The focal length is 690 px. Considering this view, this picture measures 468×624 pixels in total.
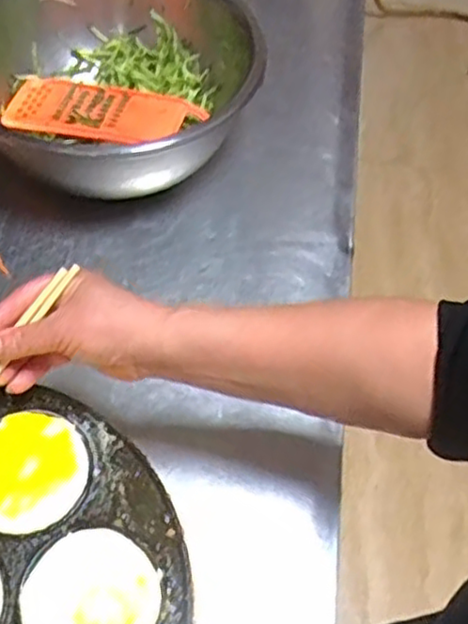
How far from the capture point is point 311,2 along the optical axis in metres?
1.138

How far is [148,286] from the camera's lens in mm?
716

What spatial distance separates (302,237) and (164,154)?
0.173m

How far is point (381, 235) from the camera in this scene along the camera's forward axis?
1.834 meters

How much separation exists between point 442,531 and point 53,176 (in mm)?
1016

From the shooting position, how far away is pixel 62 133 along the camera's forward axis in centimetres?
77.2

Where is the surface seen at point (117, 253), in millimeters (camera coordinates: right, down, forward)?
(-124, -63, 733)

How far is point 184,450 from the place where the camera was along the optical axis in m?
0.623

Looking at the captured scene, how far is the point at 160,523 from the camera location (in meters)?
0.471

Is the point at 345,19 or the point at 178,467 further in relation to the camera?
the point at 345,19

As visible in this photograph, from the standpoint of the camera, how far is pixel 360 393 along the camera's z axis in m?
0.439

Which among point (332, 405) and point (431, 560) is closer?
point (332, 405)

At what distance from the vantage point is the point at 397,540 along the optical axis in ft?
4.366

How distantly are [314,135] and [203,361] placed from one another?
464 millimetres

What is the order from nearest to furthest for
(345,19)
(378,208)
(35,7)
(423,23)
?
(35,7) < (345,19) < (378,208) < (423,23)

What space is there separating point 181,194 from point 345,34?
0.442 meters

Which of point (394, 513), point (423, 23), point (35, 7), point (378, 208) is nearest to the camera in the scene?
point (35, 7)

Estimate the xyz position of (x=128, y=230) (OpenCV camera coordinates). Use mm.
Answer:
(-116, -90, 753)

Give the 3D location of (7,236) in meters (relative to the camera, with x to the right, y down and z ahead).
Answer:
(-0.242, -0.081, 0.723)

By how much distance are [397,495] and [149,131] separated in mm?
876

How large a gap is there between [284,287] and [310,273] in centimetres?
3.5

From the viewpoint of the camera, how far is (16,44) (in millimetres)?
794

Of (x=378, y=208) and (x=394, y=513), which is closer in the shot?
(x=394, y=513)
